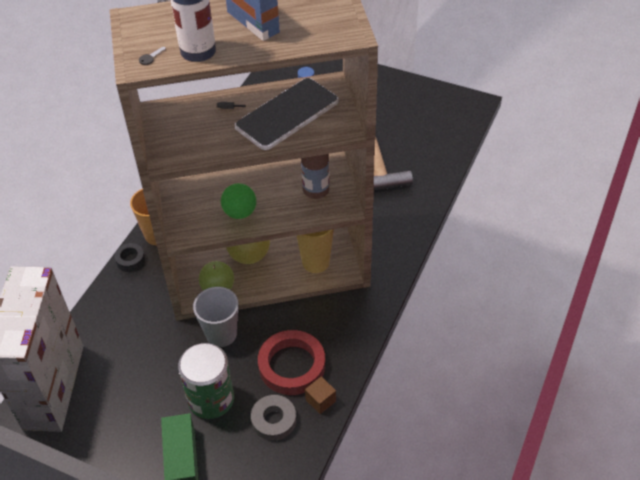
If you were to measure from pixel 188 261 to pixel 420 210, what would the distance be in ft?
1.442

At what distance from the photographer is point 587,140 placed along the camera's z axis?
3.019 metres

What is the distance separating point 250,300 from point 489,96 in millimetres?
707

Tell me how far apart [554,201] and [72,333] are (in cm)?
181.5

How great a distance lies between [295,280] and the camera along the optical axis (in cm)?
158.0

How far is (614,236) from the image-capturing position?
2752 millimetres

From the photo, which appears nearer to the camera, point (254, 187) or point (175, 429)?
point (175, 429)

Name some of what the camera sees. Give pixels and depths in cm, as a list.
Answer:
- phone (286, 113): 134.2 cm

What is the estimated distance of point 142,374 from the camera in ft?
4.855

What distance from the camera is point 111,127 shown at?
3.113 m

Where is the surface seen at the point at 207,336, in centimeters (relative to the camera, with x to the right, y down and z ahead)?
(-18.5, 15.9, 149.3)

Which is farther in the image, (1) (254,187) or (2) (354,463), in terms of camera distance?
(2) (354,463)

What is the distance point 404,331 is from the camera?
8.362ft

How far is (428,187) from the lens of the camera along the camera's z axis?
1731 mm

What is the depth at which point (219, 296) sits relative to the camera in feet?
4.906

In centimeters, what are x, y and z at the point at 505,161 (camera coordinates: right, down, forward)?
(60.7, -25.7, 296.5)

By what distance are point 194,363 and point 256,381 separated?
0.466ft

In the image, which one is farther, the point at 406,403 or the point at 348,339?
the point at 406,403
